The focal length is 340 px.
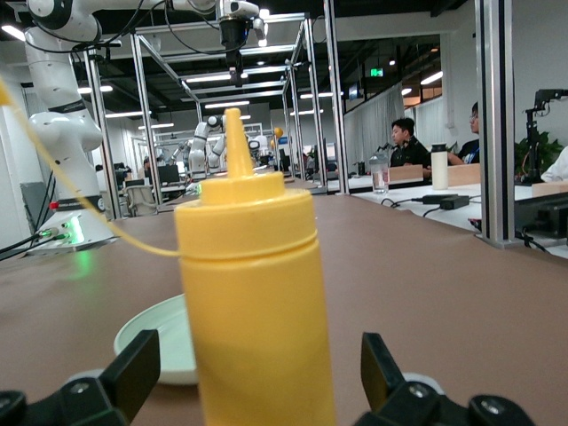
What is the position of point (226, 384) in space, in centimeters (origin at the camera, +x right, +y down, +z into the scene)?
(-2.4, 6.8, 13.6)

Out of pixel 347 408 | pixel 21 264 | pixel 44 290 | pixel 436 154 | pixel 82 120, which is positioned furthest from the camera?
pixel 436 154

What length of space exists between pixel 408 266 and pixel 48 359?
1.600ft

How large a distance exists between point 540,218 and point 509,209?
0.10 m

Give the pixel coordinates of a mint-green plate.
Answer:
(164, 343)

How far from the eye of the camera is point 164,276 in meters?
0.63

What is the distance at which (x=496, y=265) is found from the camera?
1.649ft

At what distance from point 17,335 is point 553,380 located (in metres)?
0.57

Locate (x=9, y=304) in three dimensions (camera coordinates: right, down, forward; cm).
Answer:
(-45.2, 14.7, 55.6)

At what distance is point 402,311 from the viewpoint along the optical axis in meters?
0.39

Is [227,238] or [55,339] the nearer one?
[227,238]

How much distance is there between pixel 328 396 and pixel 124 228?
136.2cm

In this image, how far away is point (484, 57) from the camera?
0.57 m

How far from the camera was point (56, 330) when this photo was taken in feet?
1.43

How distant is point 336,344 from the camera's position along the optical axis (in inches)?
13.14

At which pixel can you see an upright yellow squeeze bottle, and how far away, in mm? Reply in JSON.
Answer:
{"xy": [257, 293], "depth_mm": 128}

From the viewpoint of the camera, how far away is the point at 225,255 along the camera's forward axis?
127 mm

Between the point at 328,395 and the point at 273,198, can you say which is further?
the point at 328,395

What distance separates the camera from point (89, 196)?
103.4 cm
